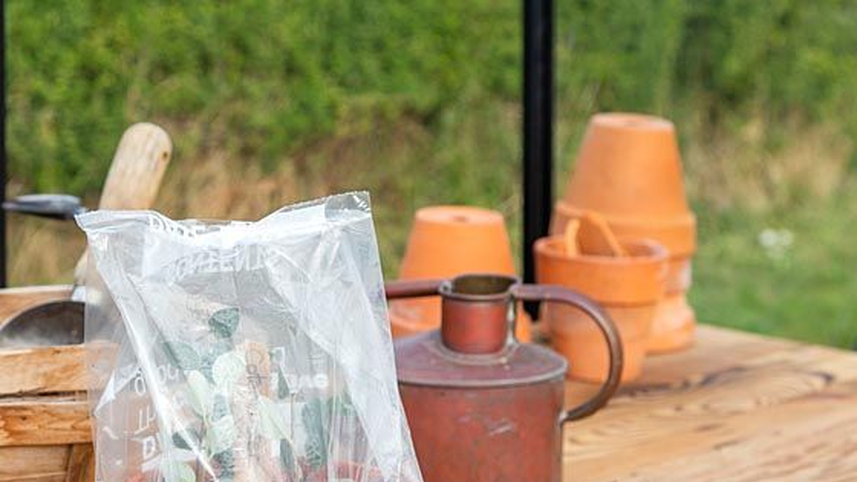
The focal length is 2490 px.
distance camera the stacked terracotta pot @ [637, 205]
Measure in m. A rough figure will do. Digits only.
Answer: 2.1
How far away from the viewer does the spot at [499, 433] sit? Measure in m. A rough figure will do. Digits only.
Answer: 1.6
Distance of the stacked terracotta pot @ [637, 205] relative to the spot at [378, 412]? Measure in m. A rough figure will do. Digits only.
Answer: 0.9
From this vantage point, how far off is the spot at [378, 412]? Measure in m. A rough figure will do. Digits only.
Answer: 1.3
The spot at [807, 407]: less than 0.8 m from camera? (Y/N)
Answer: N
